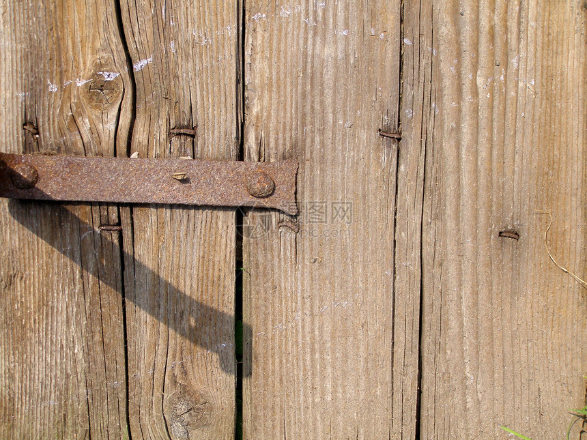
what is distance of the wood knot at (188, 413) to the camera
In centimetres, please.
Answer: 40.5 centimetres
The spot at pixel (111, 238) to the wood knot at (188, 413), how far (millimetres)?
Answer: 165 millimetres
